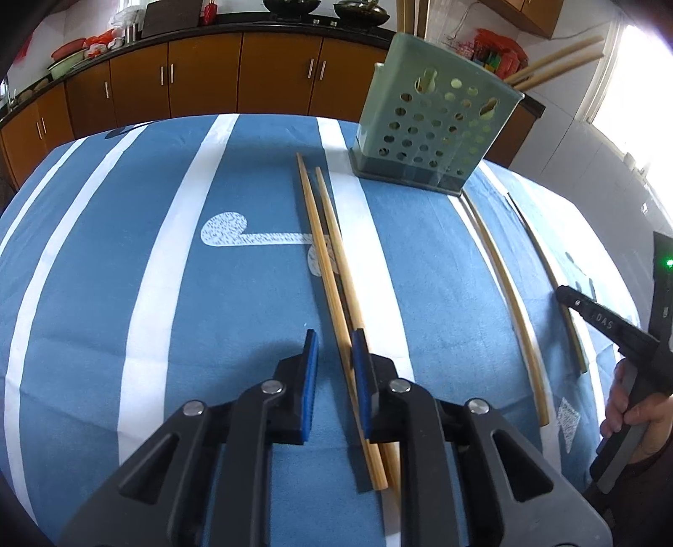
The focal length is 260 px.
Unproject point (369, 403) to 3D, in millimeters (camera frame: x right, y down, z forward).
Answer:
(10, 40, 73)

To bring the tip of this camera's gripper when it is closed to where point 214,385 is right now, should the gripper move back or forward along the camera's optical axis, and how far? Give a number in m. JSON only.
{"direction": "back", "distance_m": 0.023}

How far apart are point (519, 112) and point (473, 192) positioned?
172.1 centimetres

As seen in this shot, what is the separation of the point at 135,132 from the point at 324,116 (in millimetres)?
1211

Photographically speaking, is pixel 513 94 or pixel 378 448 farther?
pixel 513 94

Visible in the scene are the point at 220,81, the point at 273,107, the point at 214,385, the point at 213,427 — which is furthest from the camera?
the point at 273,107

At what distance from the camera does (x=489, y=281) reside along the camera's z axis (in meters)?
0.193

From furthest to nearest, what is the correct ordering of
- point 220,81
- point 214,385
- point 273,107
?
1. point 273,107
2. point 220,81
3. point 214,385

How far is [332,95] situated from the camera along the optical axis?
1108 mm

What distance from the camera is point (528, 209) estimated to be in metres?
0.317

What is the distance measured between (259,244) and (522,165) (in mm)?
2096

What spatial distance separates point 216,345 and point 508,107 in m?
0.298

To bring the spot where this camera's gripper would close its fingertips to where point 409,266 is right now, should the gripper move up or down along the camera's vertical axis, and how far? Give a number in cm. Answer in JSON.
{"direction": "up", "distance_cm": 4.1}

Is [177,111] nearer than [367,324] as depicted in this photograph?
No

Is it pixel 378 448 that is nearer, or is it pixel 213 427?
pixel 213 427

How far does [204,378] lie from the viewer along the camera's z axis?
0.108 m

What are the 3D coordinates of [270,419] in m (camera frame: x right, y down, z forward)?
(-0.020, 0.044, 0.068)

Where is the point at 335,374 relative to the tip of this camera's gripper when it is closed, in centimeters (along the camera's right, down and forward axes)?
(0.0, 1.6, -0.5)

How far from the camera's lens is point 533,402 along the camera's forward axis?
133mm

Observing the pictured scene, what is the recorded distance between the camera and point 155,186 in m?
0.175

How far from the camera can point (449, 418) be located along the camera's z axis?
0.069m

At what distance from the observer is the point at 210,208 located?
0.174 m

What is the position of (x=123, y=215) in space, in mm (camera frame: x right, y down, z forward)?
(-170, -48, 151)

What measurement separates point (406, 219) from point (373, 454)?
179mm

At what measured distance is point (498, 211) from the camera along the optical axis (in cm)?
27.4

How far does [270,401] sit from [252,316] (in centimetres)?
7.0

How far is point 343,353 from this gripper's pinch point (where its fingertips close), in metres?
0.008
